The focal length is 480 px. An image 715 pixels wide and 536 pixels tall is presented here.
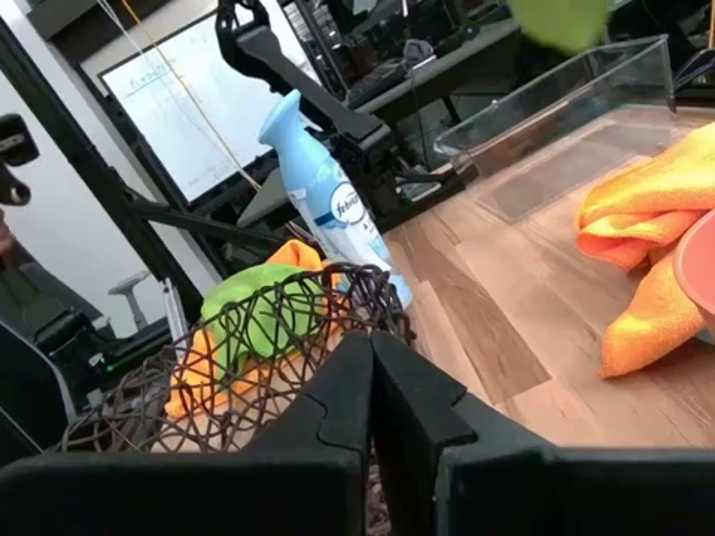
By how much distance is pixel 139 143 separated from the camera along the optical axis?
123.76 inches

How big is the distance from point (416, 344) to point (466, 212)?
279mm

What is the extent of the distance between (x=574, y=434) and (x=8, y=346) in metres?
2.567

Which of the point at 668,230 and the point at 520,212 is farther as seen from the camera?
the point at 520,212

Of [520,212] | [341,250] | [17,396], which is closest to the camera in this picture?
[341,250]

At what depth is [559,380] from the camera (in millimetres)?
329

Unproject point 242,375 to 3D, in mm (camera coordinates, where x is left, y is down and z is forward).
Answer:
(115, 107, 472)

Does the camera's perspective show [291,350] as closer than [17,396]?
Yes

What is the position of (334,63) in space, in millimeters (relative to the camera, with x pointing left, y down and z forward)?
(151, -1306, 3077)

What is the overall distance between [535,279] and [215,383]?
32.0cm

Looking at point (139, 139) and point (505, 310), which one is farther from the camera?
point (139, 139)

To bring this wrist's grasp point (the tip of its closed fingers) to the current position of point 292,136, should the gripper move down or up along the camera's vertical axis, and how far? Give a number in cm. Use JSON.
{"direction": "up", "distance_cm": 14.3}

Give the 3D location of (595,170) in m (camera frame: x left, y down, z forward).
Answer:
(-0.268, -0.110, 0.563)

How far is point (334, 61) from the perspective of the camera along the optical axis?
3.080 m

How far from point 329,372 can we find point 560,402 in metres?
0.274

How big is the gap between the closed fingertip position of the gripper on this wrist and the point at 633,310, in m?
0.256

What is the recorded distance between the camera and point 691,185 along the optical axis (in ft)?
1.057

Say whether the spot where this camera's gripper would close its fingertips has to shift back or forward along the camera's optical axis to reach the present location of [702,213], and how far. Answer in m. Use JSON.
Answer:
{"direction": "forward", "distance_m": 0.213}

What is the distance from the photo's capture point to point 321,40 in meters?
3.045

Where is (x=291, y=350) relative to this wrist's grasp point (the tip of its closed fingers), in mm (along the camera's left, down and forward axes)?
(67, 59, 345)

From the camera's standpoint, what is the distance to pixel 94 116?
3242mm

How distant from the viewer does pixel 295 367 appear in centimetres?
45.1

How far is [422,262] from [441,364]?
8.39 inches

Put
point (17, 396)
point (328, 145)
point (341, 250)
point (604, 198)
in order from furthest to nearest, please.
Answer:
point (17, 396)
point (328, 145)
point (341, 250)
point (604, 198)

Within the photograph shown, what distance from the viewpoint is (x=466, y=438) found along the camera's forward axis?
0.204 feet

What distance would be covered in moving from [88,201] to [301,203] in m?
2.841

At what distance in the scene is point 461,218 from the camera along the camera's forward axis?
2.172ft
